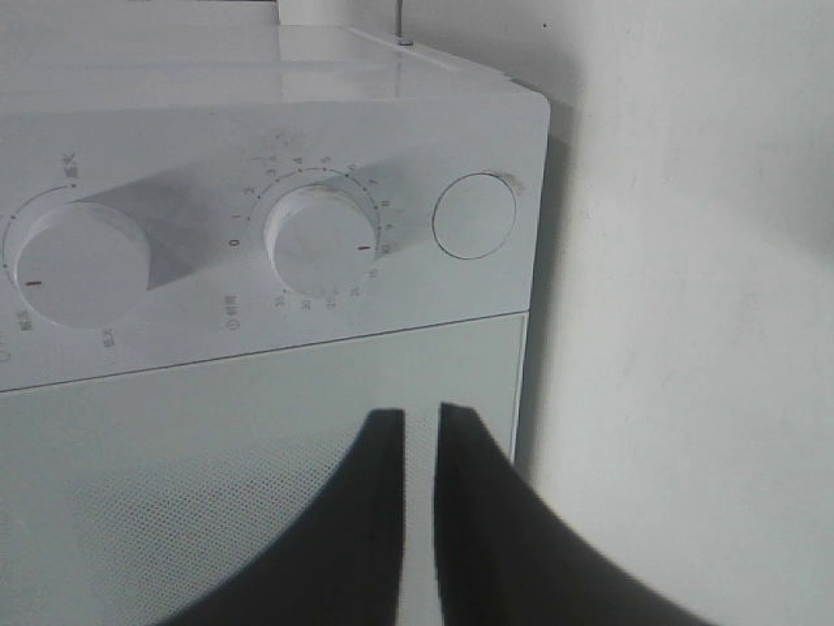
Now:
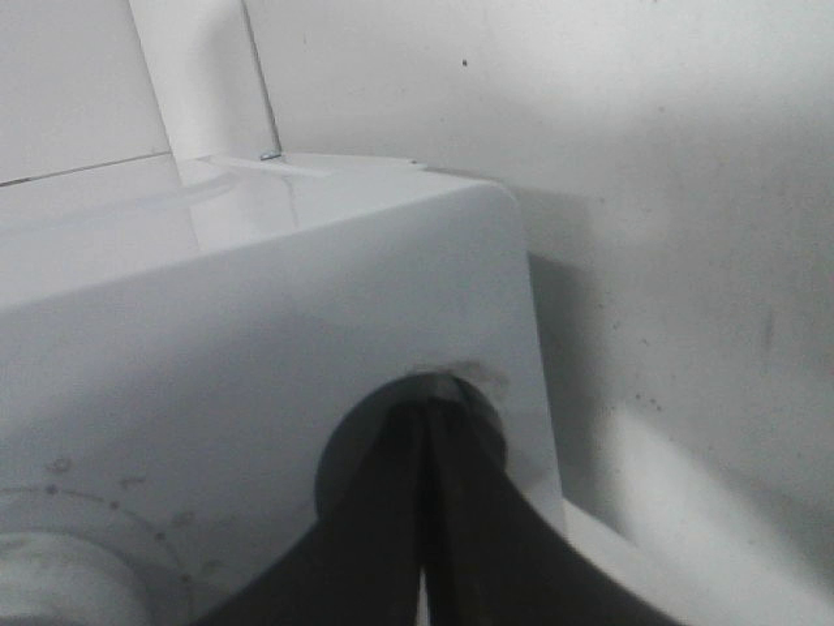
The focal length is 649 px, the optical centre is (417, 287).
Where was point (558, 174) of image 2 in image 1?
[574, 98]
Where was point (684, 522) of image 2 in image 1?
[586, 275]
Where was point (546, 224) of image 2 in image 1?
[563, 123]
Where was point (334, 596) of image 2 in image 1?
on the gripper
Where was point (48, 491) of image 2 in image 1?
[346, 175]
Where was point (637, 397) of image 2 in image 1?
[581, 214]
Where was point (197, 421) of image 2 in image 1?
[400, 166]
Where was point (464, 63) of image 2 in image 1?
[544, 25]
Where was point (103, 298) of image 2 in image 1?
[382, 106]
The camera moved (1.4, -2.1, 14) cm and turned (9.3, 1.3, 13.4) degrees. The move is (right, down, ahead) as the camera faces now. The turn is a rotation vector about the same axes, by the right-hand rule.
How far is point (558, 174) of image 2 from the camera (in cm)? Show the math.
Match in image 1: (574, 98)
Lens distortion: small
With the camera's turn undone = (574, 98) rotated by (-9.3, -1.3, -13.4) degrees = (519, 180)
Shift in x = 519 − 558 = -39 px
Pixels from centre = 519 − 417 = 102 px
Depth = (focal length × move right − pixels from centre × move ahead) / shift = (649 × 1.4 − 102 × 14) / (-39) = (908.6 − 1428) / (-39) = -519.4 / (-39) = 13.3 cm
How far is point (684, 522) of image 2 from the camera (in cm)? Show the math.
Match in image 1: (586, 275)
Lens distortion: small
With the camera's turn undone = (586, 275) rotated by (-9.3, -1.3, -13.4) degrees = (576, 342)
Shift in y = 342 − 522 = -180 px
Pixels from centre = 342 − 287 = 55 px
Depth = (focal length × move down − pixels from centre × move ahead) / shift = (649 × (-2.1) − 55 × 14) / (-180) = (-1362.9 − 770) / (-180) = -2132.9 / (-180) = 11.8 cm
